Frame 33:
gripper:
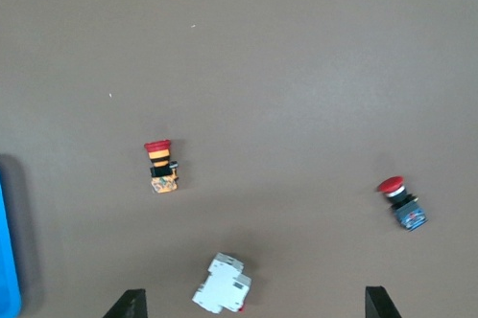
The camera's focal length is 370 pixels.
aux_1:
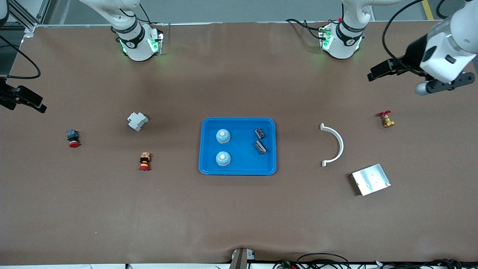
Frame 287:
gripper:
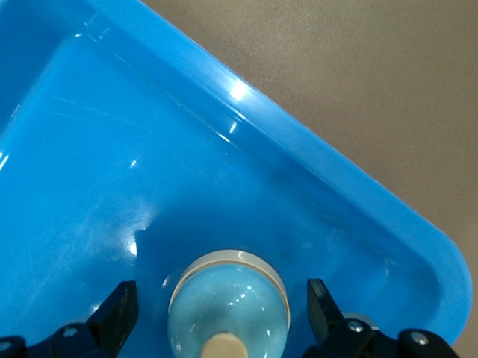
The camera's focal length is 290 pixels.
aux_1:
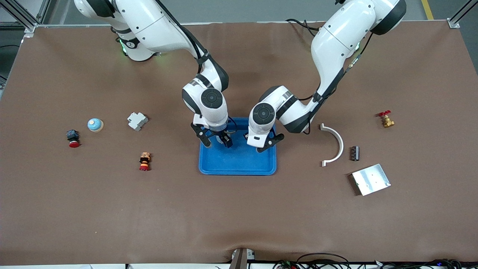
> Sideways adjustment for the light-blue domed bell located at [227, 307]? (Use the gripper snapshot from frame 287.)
0.4 centimetres to the right
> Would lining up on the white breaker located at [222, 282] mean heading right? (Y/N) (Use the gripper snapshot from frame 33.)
N
